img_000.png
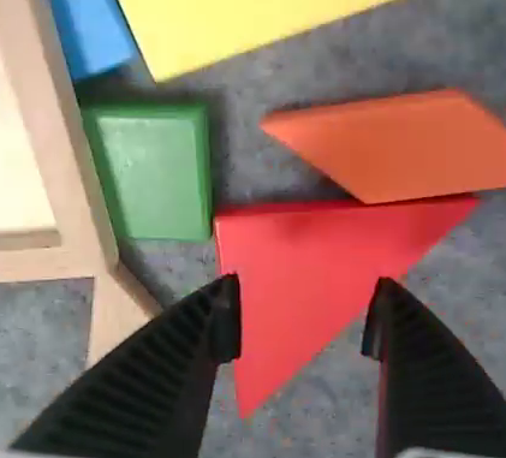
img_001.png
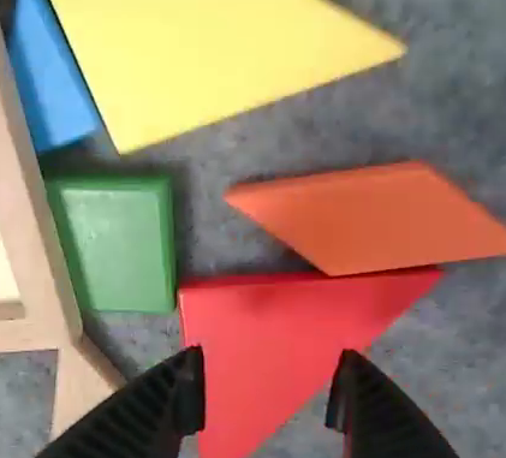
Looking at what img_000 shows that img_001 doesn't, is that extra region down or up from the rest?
Down.
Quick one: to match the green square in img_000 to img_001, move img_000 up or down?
Down.
